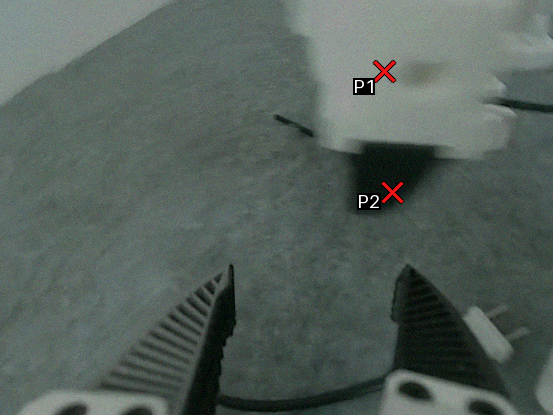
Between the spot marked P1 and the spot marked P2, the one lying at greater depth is the spot marked P2.
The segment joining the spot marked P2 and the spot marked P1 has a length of 4.7cm.
